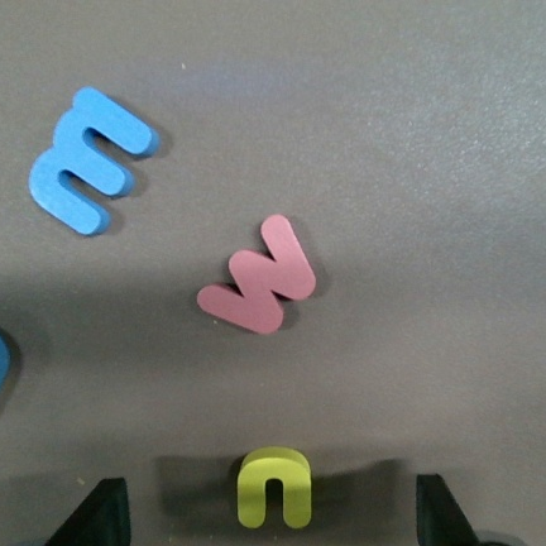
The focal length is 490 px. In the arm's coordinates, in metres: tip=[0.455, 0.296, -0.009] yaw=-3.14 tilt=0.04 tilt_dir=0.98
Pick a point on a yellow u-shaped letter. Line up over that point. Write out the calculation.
Yellow u-shaped letter: at (282, 464)
Where the gripper would land: (273, 483)
Offset right in the picture ≈ 0.004 m
Offset up in the picture ≈ 0.012 m
Picture right, in the arm's axes = (cos(yaw), sin(yaw)) = (cos(-3.14), sin(-3.14)) = (-1.000, -0.002)
Picture up, in the arm's axes = (-sin(yaw), cos(yaw)) = (0.002, -1.000)
Move = offset right × picture right + offset up × picture up = 0.004 × (-1.000, -0.002) + 0.012 × (0.002, -1.000) = (-0.004, -0.012) m
New position = tip + move = (0.455, 0.296) + (-0.004, -0.012) = (0.451, 0.284) m
Length of the move = √((-0.004)² + (-0.012)²) = 0.013 m
Lined up to begin with (within 0.02 m)? 0.013 < 0.02, so yes
